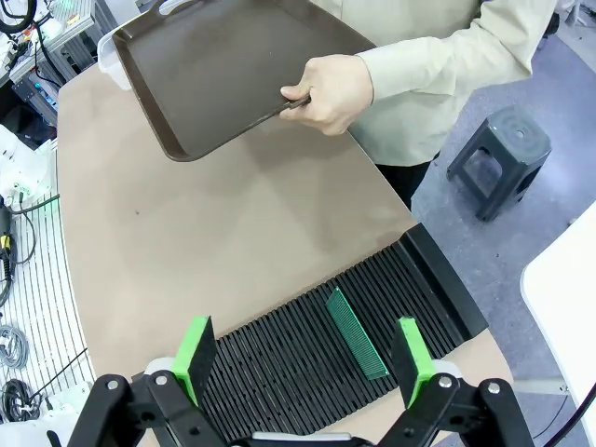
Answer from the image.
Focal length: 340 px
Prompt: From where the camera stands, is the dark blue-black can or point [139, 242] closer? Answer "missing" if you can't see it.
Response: missing

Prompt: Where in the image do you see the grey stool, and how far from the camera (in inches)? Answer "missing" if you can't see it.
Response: [497, 154], 45.5 inches

